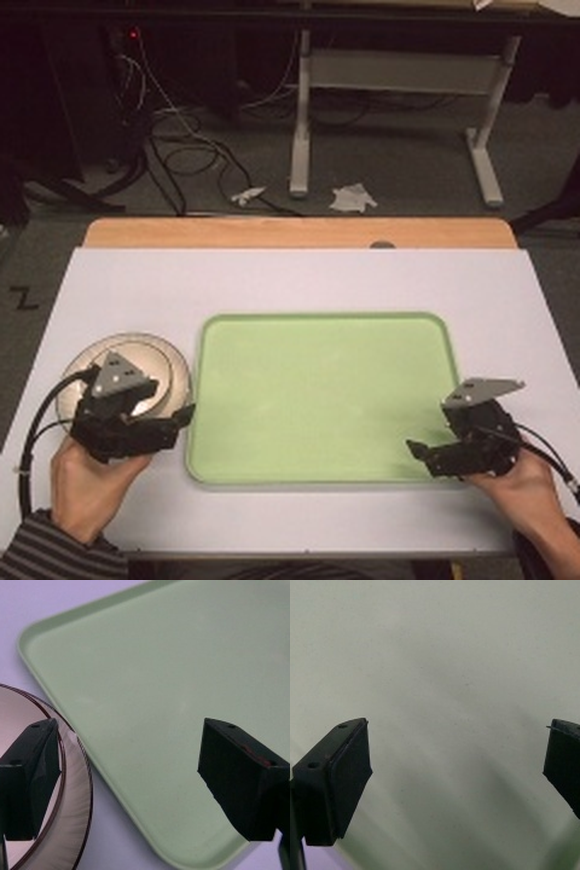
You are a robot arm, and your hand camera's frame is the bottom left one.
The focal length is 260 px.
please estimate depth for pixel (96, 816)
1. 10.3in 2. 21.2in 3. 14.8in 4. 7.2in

4

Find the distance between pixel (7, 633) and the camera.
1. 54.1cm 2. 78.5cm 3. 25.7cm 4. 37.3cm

3

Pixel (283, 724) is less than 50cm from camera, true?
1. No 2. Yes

2

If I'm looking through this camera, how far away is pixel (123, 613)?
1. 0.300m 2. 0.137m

1

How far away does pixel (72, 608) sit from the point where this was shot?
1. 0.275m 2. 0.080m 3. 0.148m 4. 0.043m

1

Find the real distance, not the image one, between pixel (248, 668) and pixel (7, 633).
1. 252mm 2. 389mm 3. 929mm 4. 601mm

1

